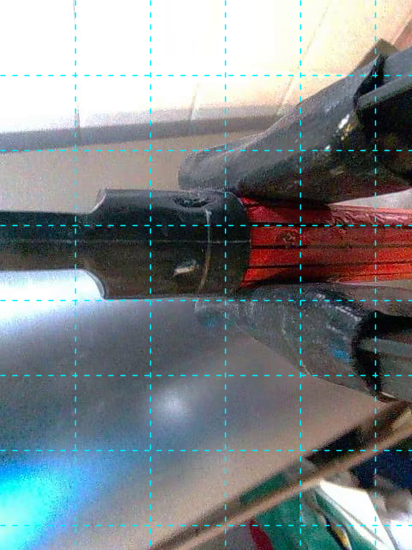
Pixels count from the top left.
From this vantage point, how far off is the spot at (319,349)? The spot at (319,349) sits 58 millimetres from the camera.
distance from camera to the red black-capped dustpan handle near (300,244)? In this image, the depth of the red black-capped dustpan handle near (300,244) is roughly 75 millimetres.
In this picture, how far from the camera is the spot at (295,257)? The picture puts the spot at (295,257) at a depth of 75 millimetres.
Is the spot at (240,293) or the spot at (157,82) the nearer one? Comparing the spot at (240,293) and the spot at (157,82), the smaller distance from the camera belongs to the spot at (240,293).
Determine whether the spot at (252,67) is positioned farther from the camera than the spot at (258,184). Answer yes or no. yes
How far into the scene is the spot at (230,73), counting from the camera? The distance from the camera to the spot at (230,73) is 683 millimetres.
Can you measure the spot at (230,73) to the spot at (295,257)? Going straight from the spot at (230,73) to the spot at (295,257) covers 722 millimetres.
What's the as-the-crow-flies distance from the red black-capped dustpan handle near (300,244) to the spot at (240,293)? The distance separating the red black-capped dustpan handle near (300,244) and the spot at (240,293) is roughly 17 millimetres.
